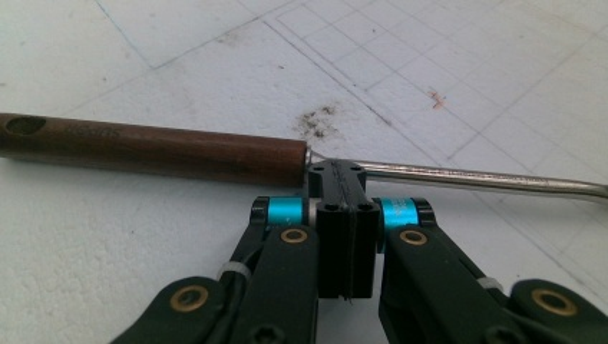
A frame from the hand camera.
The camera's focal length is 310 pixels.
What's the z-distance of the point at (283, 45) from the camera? 15.9 cm
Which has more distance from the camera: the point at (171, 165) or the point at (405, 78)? The point at (405, 78)
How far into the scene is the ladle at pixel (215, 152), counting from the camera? 11.3 cm
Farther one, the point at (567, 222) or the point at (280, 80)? The point at (280, 80)
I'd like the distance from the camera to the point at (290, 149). 9.8 cm
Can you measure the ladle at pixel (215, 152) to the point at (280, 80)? 5.3 cm
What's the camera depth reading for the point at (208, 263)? 10.4 cm
